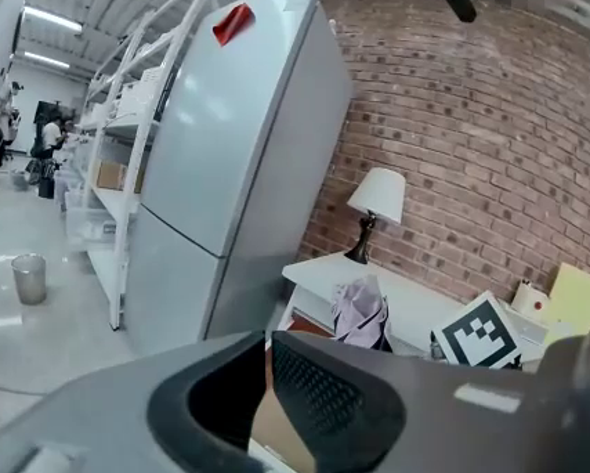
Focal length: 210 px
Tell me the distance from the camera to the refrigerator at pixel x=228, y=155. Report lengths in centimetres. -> ~47.8 cm
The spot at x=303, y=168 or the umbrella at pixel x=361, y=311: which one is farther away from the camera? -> The spot at x=303, y=168
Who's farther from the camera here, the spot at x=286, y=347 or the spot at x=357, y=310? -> The spot at x=357, y=310
